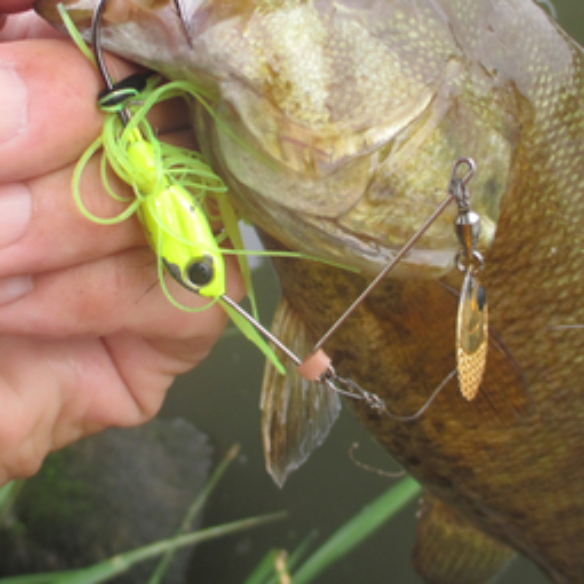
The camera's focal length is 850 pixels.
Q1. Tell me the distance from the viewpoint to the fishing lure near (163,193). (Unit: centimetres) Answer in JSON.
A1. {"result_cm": 14.9}

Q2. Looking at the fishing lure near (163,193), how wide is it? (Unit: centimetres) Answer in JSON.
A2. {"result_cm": 2.2}

